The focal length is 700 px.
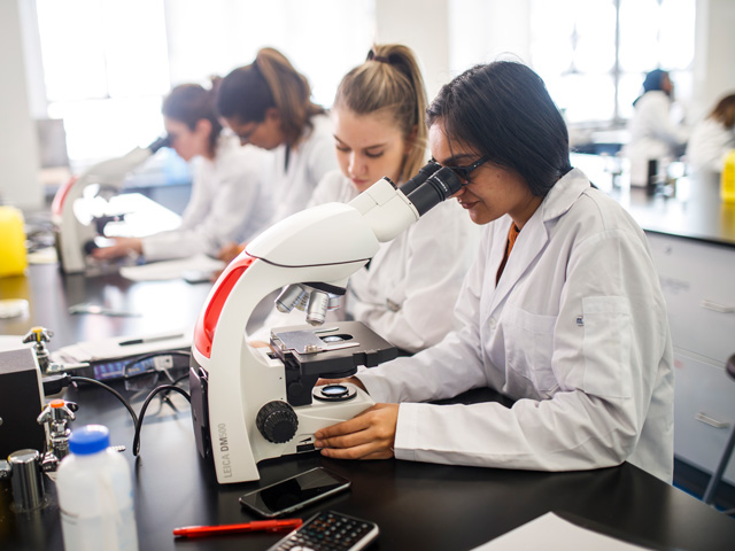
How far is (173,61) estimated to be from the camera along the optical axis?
5.84 meters

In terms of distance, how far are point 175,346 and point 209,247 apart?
4.75 ft

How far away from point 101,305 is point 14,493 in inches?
48.6

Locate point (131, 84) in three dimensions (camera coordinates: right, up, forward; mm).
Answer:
(-2005, 1625, 5910)

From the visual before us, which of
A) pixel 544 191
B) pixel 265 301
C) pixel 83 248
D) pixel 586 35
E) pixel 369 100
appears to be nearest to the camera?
pixel 544 191

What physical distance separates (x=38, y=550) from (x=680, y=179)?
3790 millimetres

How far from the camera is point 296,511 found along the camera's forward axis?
950mm

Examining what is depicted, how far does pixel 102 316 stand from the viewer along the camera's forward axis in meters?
2.03

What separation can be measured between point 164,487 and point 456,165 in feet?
2.29

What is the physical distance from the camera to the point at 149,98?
19.6ft

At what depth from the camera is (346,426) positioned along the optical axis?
109 centimetres

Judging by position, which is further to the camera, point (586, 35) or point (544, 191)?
point (586, 35)

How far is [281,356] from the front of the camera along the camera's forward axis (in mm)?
1103

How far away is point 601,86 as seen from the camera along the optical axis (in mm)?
8945

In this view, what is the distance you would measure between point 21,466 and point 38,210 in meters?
4.11

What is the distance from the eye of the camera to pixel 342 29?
6.25m

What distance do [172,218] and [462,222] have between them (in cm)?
257

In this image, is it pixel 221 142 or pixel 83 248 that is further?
pixel 221 142

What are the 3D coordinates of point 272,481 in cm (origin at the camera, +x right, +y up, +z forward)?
(-14, -31, 103)

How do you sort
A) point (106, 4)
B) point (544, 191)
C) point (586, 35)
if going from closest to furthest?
point (544, 191), point (106, 4), point (586, 35)

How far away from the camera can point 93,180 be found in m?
2.59

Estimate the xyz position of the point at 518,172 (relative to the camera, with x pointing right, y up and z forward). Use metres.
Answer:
(0.26, 0.18, 1.20)
